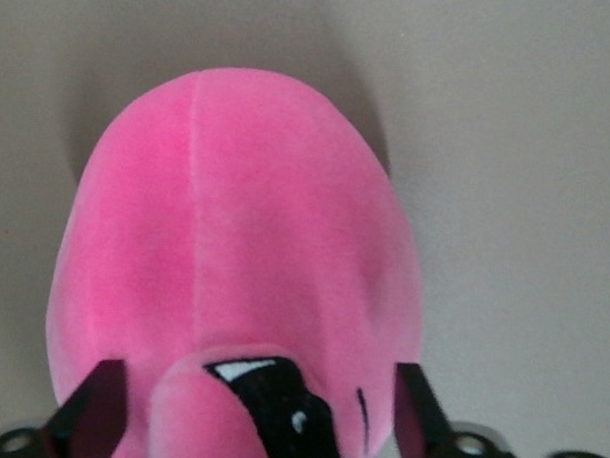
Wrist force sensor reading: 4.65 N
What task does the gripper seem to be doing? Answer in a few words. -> grasping a pink plush toy
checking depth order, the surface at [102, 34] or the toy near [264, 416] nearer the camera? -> Should be the toy near [264, 416].
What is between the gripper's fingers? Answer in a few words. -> a pink plush toy
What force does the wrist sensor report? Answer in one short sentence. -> The wrist sensor reports a force of 4.65 N.
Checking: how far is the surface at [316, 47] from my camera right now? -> Looks like 23.0 cm.
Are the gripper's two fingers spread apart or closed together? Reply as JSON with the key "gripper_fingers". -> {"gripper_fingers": "spread apart"}
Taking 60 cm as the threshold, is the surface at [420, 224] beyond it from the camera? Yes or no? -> no
